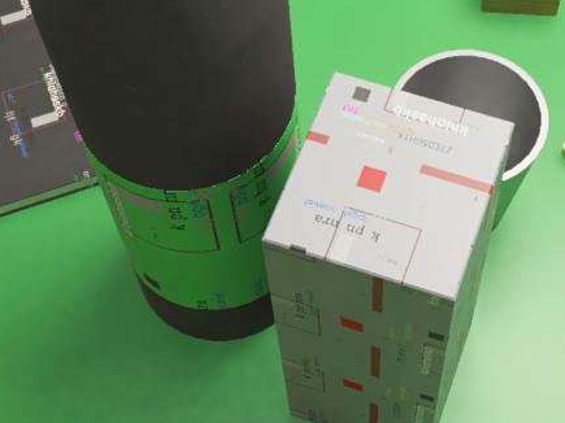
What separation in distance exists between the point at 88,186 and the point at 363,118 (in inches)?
9.85

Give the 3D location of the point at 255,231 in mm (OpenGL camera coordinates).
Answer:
(-11, -8, -505)

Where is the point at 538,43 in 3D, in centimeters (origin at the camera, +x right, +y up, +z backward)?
(14.3, 9.4, -66.7)

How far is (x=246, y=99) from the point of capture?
42.1cm

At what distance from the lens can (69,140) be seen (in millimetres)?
642

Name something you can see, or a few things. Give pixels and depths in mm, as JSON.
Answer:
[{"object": "box", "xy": [382, 258], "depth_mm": 401}]

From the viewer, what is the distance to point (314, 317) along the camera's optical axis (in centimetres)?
45.2

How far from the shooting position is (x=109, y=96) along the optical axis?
16.00 inches

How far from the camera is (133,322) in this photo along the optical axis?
23.75 inches

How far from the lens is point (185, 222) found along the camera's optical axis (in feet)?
1.581

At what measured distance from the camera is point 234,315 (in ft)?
1.869

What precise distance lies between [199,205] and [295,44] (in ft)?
0.751

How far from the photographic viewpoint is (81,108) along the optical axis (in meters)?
0.430
